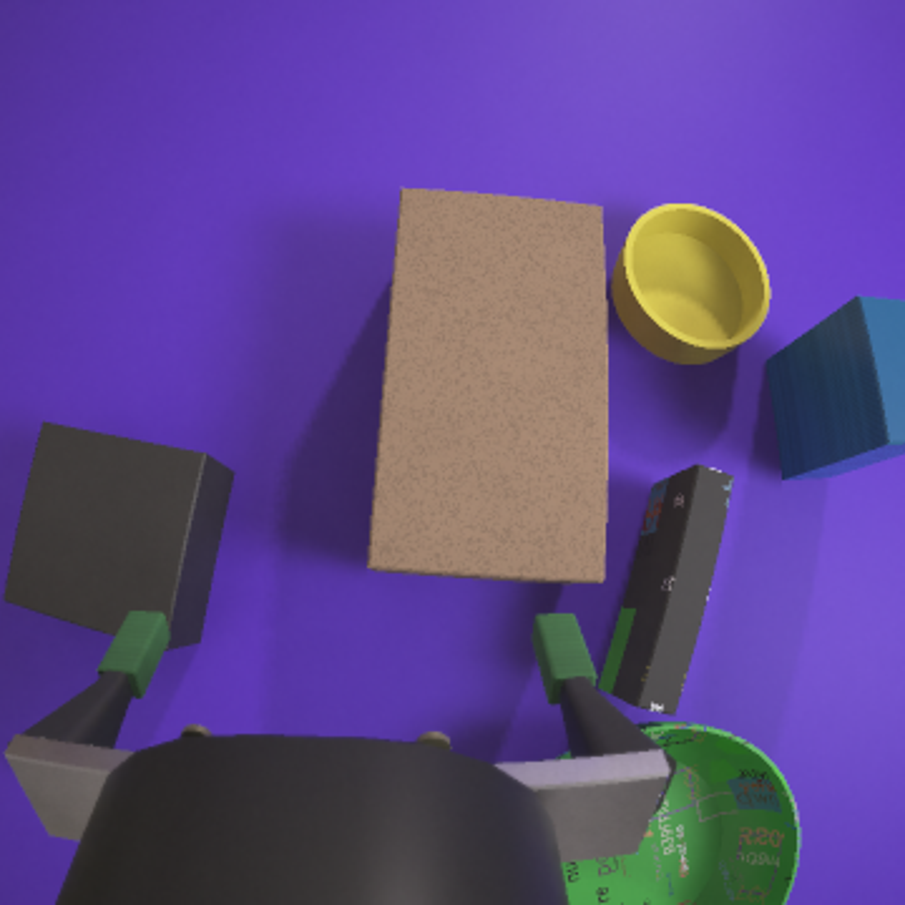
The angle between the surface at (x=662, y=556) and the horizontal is 90°.
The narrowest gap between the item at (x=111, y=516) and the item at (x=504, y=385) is 0.057 m.
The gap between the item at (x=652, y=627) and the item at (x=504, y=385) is 0.024 m.
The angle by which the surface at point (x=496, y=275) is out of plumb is 90°.
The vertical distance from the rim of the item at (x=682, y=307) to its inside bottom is 0.019 m.
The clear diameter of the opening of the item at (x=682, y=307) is 0.059 m.
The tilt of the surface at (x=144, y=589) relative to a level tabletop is 0°.
